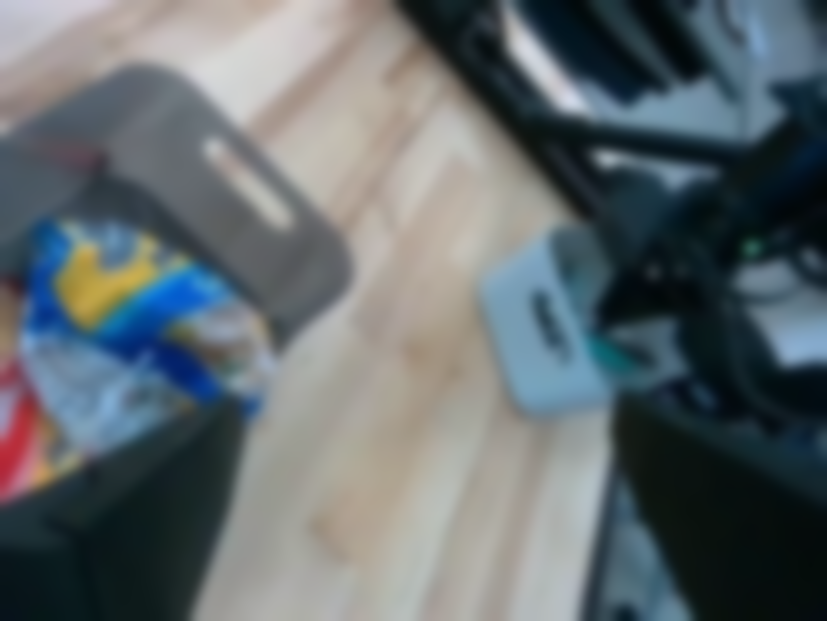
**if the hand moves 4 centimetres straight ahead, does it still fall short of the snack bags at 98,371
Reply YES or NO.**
YES

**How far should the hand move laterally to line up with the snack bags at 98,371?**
That's 10.2 centimetres left.

